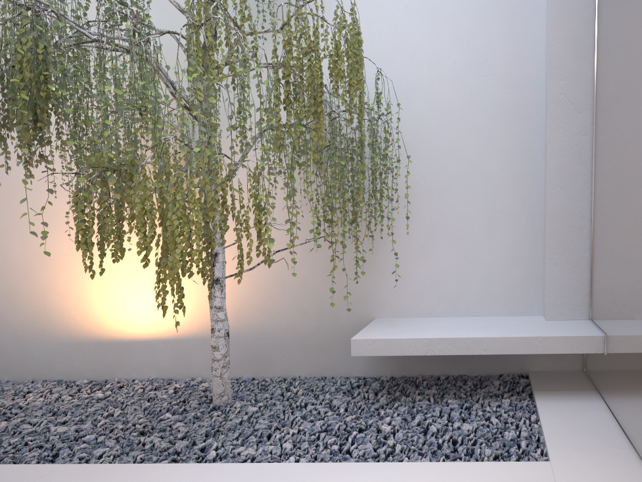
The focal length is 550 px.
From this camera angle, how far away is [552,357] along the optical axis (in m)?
3.50

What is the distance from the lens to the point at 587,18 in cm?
323

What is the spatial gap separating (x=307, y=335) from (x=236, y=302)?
56 centimetres

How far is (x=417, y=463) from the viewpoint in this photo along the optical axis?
2.31 metres

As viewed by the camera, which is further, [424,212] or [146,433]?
[424,212]

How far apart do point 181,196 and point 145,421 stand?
5.12 feet

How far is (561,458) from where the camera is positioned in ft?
7.08

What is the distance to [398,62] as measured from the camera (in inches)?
148

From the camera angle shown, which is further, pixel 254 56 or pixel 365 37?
pixel 365 37

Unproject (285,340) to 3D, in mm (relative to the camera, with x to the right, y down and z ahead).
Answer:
(-234, 701, 4062)

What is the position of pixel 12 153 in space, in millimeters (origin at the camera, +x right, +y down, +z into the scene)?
(-2069, -583, 4592)

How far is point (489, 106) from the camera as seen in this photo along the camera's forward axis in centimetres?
360

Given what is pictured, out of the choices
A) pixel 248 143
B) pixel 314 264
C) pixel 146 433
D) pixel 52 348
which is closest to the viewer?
pixel 248 143

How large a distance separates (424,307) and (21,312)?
289cm

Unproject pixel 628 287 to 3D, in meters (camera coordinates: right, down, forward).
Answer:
(1.40, 0.21, 2.30)

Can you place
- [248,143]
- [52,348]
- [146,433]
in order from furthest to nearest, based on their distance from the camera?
[52,348] → [146,433] → [248,143]

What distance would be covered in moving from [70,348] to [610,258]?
3.79m

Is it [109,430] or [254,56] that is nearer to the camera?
[254,56]

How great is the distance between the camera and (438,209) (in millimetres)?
3717

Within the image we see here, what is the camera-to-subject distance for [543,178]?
3500mm

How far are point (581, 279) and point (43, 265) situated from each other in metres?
3.76

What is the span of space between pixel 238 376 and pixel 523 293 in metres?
2.10

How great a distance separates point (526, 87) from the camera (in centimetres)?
352
